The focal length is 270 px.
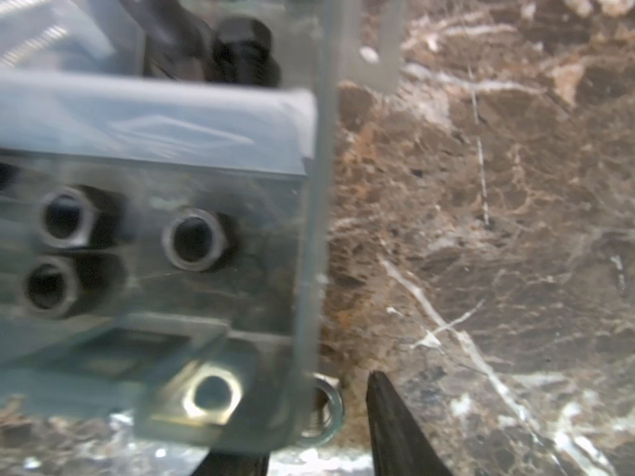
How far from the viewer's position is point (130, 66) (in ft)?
0.324

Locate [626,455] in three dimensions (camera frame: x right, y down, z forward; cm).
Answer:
(12.0, 7.9, 10.1)

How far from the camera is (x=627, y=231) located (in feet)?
0.332

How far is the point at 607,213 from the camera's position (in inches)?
4.00

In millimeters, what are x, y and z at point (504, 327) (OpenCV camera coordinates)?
(73, 32, 103)

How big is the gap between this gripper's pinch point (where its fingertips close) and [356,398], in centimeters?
2.0

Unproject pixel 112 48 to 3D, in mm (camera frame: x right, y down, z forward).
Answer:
(-69, -59, 90)

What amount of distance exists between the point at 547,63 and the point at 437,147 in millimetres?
53

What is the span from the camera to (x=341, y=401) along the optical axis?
103mm

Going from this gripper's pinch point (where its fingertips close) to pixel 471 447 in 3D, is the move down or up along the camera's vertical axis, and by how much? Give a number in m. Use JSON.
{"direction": "down", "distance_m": 0.026}

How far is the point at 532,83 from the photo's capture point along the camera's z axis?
0.337ft

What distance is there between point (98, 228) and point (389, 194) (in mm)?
107

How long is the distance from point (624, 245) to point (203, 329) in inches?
6.53

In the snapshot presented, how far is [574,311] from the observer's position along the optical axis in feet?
0.335

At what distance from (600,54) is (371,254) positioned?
0.115 metres

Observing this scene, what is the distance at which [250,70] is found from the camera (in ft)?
0.300

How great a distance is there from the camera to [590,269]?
10.2 cm

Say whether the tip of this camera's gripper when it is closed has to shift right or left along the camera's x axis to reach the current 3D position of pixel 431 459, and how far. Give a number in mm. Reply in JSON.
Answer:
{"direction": "right", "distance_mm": 25}

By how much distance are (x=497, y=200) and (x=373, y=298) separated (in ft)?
0.197

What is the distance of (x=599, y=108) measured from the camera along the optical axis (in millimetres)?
102

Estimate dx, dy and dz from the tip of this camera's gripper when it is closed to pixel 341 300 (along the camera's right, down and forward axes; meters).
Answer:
(0.009, -0.027, 0.010)

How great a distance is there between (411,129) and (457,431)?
0.112 m
